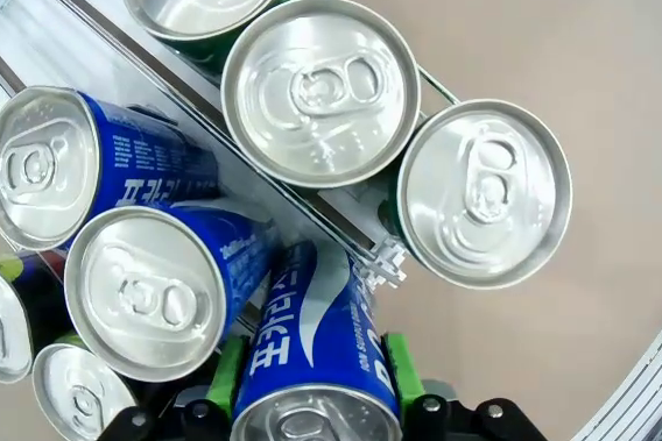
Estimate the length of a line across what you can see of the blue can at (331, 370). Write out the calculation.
Actual span ≈ 4.3 cm
Endpoints: (243, 370), (387, 370)
Span in pixels = 387 − 243 = 144 px
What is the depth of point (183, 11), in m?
0.10
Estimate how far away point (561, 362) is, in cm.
26.0
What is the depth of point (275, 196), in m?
0.24
